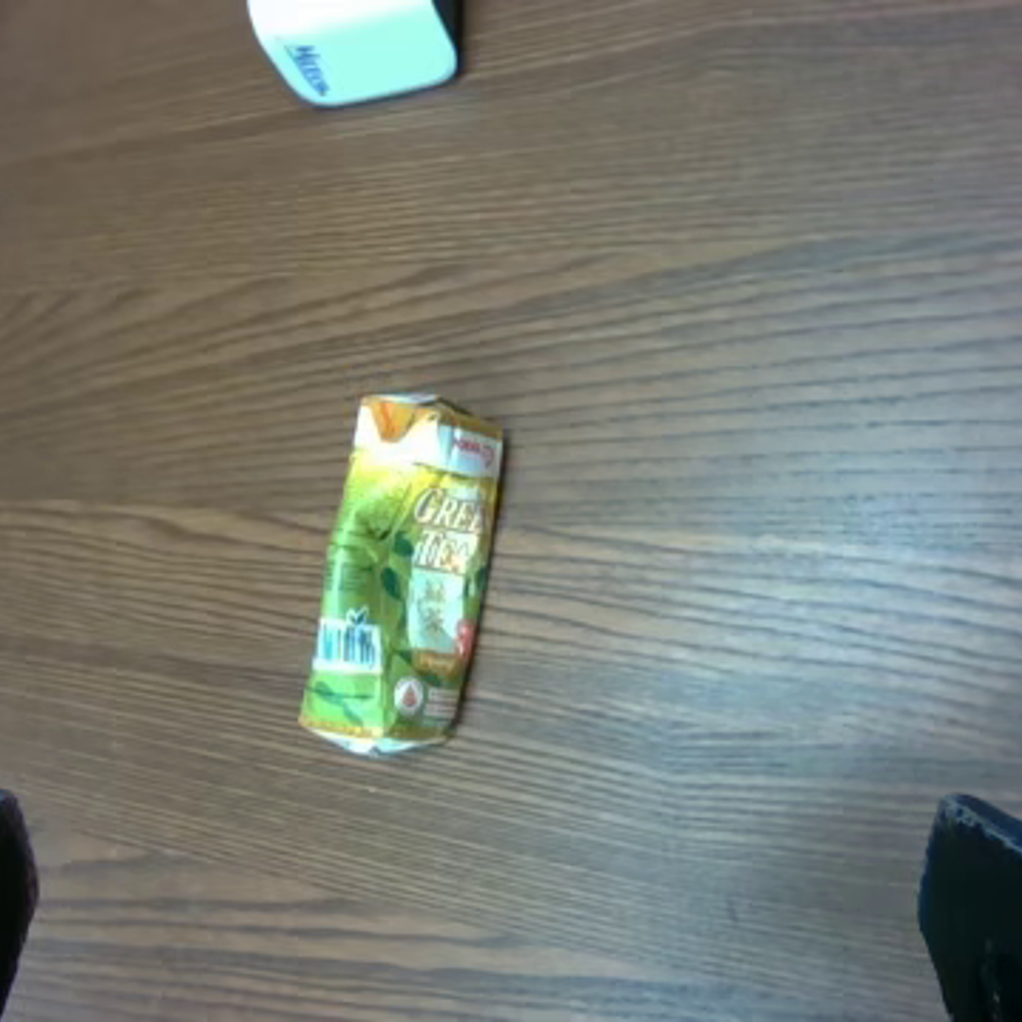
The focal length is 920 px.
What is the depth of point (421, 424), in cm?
34.9
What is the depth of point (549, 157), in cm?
41.8
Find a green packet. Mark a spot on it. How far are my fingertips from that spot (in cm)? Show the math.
Where the fingertips would meet: pixel (469, 844), depth: about 9.5 cm
Green packet: pixel (418, 501), depth: about 35.6 cm
Forward = object depth - fingertip depth = 35.6 - 9.5 = 26.1 cm
Right of the fingertips: about -2.0 cm
Down from the fingertips: about -3.7 cm
Distance = sqrt(forward^2 + right^2 + down^2) = sqrt(26.1^2 + (-2.0)^2 + (-3.7)^2) = 26.4 cm
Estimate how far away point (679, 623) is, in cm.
35.9
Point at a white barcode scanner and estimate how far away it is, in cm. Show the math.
Location: (356, 52)
Edges: (268, 52), (455, 52)
Apparent size = 455 - 268 = 187 px
Physical size: about 8.9 cm
Depth = focal length * physical size / apparent size = 920 * 8.9 / 187 = 43.8 cm
